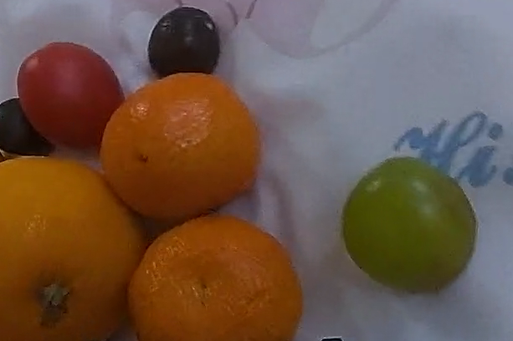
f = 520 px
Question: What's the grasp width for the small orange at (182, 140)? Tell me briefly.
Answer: Around 4.1 cm, I'd say.

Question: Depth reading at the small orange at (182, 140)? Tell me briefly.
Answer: Maybe 12.7 cm.

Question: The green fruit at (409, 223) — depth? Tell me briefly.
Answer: Around 10.6 cm.

